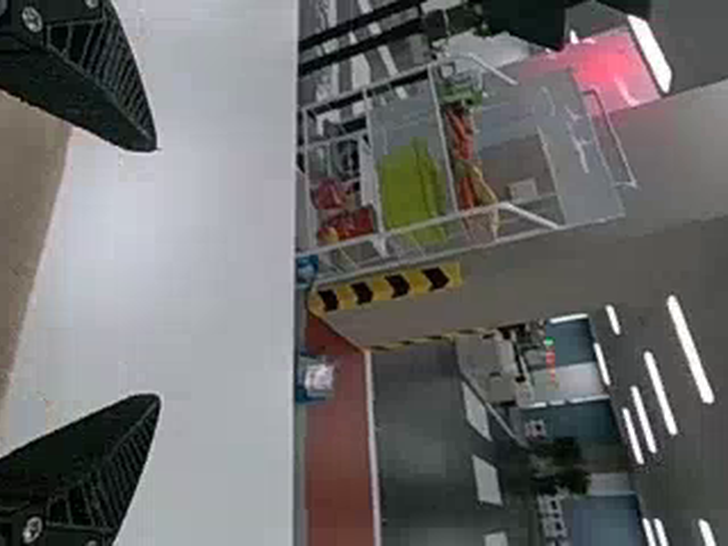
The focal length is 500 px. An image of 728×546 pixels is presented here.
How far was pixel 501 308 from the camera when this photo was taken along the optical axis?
2.689 meters

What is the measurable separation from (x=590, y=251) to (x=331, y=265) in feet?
3.797

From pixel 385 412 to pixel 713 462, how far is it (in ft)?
15.154

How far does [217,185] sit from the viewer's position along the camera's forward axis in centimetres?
53.2

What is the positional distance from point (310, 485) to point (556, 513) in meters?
10.993

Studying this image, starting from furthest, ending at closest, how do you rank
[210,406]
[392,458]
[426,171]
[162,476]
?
[392,458], [426,171], [210,406], [162,476]

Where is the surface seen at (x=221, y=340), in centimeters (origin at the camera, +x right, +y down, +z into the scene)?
(-13.9, 6.6, 48.0)

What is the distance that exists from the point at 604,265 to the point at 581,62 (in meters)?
1.096

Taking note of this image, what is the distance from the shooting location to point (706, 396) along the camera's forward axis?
5.403 m

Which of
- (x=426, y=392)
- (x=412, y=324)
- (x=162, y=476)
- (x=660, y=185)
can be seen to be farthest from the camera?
(x=426, y=392)

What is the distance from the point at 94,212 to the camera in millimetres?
365

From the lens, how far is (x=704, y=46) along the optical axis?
3.723m

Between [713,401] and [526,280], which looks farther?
[713,401]

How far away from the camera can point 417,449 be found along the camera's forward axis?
403.8cm

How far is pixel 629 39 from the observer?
2.535 meters

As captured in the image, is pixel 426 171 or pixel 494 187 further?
pixel 494 187

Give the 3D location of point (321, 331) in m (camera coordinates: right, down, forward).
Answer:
(-0.242, 0.331, 2.817)

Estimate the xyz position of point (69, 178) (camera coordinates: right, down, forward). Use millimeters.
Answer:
(-214, -68, 350)

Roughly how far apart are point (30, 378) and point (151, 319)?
0.370ft

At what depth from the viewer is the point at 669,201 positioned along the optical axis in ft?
6.856

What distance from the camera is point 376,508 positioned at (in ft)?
9.747

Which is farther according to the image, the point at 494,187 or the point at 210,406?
the point at 494,187

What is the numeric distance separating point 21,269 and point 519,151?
250.1 centimetres
